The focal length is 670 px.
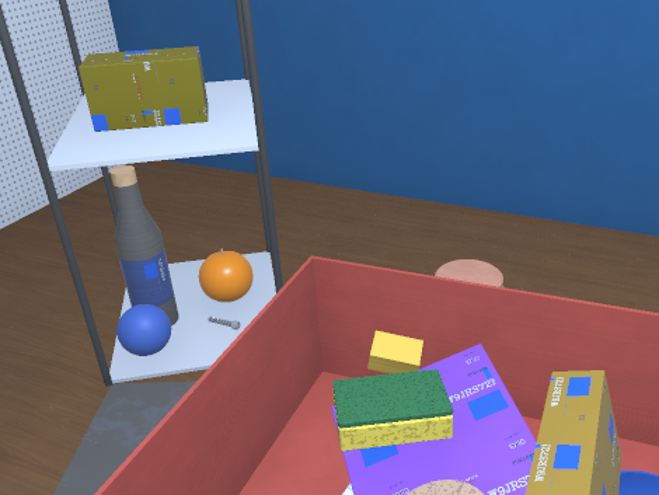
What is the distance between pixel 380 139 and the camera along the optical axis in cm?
128.3

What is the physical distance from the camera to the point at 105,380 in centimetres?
85.9

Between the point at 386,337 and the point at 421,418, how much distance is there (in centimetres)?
12.4

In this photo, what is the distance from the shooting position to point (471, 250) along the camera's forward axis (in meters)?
1.114

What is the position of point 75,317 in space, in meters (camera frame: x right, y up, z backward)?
(-0.374, -0.104, -1.010)

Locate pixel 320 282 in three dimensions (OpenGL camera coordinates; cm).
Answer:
(-1.0, -4.2, -78.8)

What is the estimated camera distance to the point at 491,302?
705mm

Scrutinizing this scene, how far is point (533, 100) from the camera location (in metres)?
1.115

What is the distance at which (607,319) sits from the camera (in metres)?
0.657

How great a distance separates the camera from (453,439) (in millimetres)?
590

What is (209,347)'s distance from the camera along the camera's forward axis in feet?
2.999

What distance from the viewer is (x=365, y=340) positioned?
0.802 metres

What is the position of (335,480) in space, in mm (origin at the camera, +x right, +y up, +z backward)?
(7, -245, -696)
